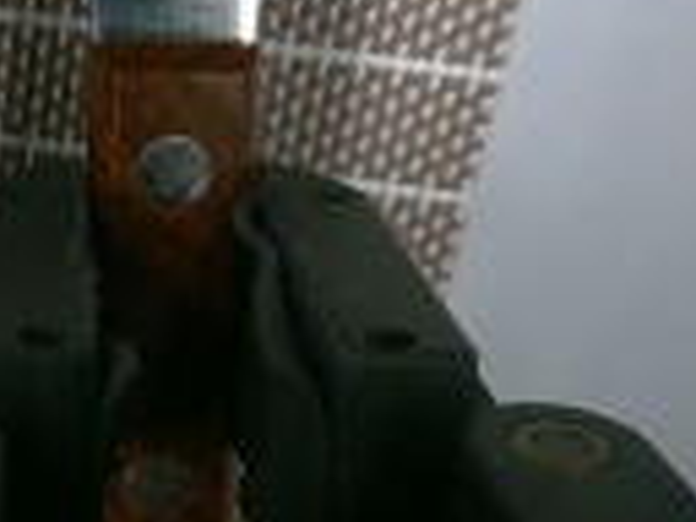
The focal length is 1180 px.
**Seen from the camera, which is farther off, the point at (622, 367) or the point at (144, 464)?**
The point at (622, 367).

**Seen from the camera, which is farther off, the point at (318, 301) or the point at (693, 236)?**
The point at (693, 236).

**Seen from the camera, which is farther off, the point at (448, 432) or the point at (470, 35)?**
The point at (470, 35).

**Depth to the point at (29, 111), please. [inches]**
Approx. 4.8 inches.

